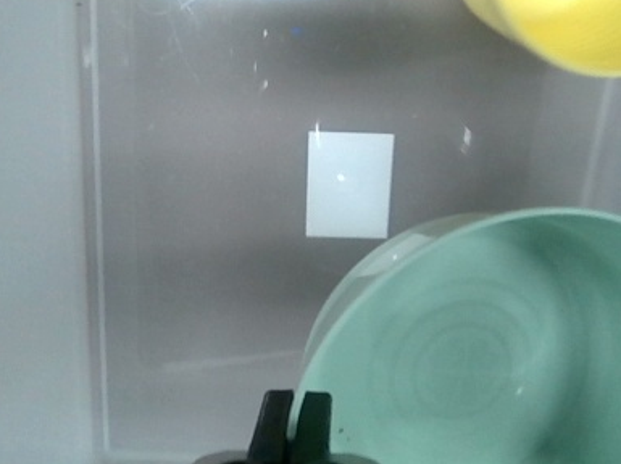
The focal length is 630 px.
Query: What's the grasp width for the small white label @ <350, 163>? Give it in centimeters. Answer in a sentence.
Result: Side to side, the width of the small white label @ <350, 163> is about 3.5 cm.
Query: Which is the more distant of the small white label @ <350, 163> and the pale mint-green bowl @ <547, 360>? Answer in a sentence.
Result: Between the small white label @ <350, 163> and the pale mint-green bowl @ <547, 360>, the more distant from the lens is the small white label.
